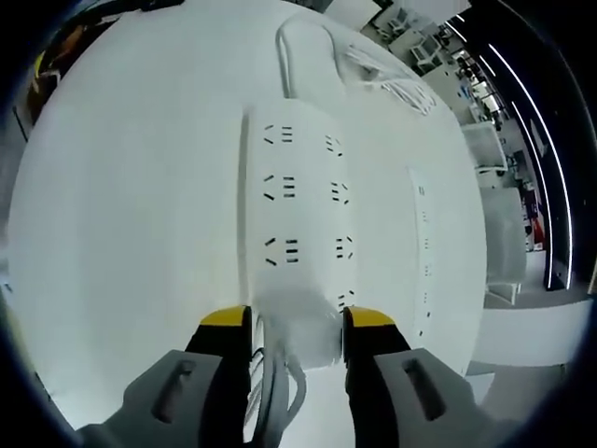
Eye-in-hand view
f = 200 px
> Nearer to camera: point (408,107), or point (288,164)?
point (288,164)
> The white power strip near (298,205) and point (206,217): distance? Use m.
0.073 meters
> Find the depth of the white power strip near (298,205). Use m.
0.142 meters
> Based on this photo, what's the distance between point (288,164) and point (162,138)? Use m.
0.118 meters
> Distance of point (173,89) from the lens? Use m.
0.140 meters
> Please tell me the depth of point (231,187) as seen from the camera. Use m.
0.156 meters
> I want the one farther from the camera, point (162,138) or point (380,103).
point (380,103)
